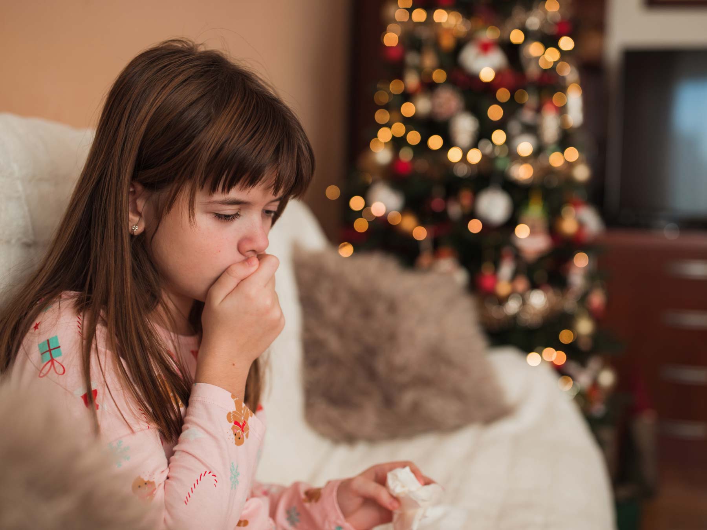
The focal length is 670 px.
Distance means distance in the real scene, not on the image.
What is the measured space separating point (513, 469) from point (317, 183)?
184cm

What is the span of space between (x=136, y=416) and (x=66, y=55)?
79cm

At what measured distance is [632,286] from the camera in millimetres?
2737

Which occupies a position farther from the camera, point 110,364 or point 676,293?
point 676,293

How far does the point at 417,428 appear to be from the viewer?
53.5 inches

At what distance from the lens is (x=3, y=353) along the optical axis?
0.68 metres

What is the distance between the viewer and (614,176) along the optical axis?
310 centimetres

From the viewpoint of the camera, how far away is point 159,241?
74cm

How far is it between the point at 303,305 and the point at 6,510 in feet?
3.36

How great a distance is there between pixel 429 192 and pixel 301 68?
2.29ft

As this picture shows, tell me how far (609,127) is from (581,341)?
1.27m

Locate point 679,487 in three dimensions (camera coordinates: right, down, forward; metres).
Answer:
(1.23, 0.84, 2.52)

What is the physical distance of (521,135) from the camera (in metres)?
2.34

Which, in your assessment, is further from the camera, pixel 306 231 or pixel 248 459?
pixel 306 231

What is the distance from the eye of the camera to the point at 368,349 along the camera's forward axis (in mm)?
1329

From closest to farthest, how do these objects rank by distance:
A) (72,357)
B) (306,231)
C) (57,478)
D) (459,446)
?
1. (57,478)
2. (72,357)
3. (459,446)
4. (306,231)

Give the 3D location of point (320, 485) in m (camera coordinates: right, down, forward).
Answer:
(-0.06, 0.38, 1.14)

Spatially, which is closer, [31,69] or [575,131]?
[31,69]

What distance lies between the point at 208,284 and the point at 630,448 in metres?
2.03

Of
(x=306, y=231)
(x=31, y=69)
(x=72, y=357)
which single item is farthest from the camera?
(x=306, y=231)

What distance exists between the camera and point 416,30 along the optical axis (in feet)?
7.98

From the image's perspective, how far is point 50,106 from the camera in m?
1.17

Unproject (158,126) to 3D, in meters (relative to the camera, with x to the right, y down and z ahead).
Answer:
(-0.21, -0.15, 0.71)
